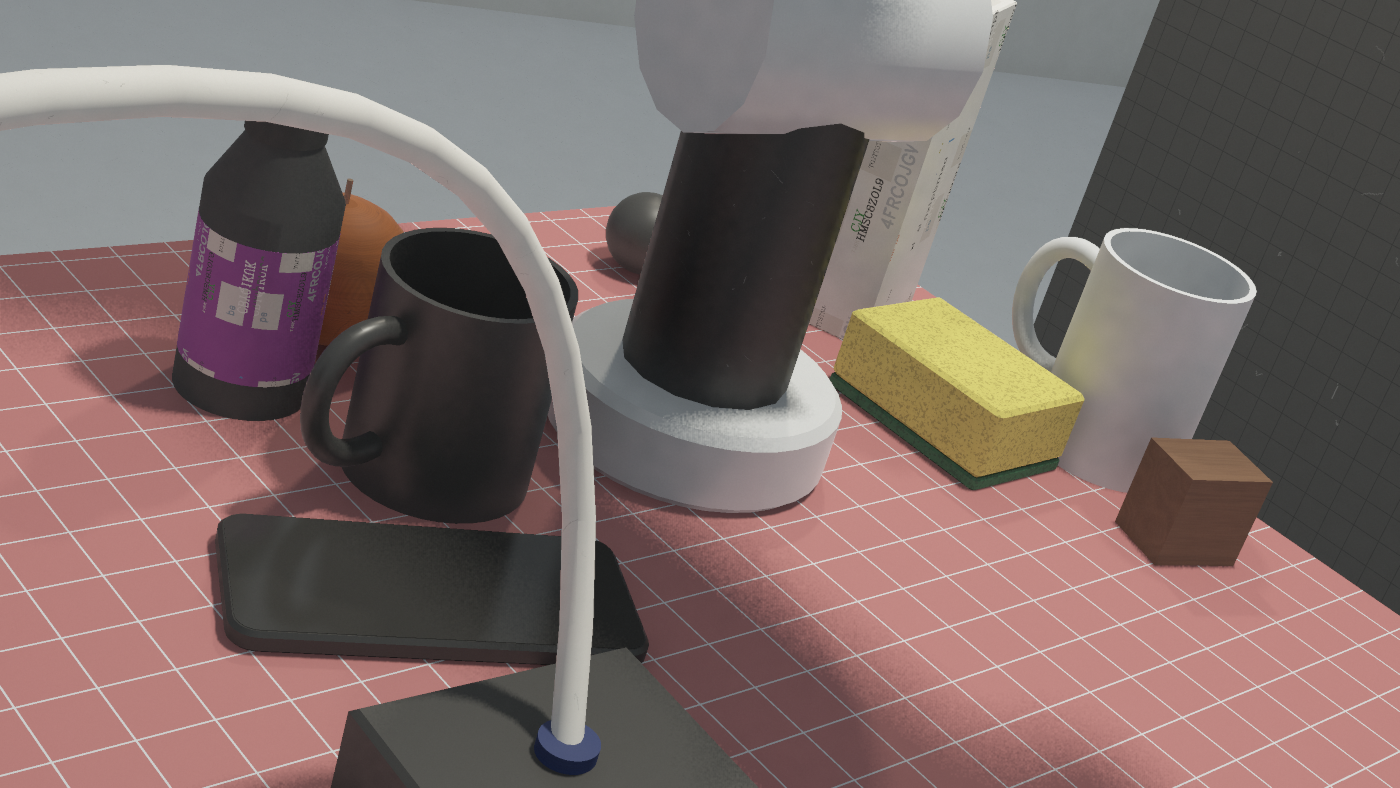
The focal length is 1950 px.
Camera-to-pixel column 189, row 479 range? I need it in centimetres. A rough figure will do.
69 cm

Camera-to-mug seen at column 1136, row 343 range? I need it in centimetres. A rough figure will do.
85 cm

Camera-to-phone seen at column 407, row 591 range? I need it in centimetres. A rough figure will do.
65 cm

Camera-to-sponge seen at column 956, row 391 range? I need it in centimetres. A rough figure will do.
84 cm

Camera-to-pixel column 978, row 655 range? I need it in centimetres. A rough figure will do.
73 cm

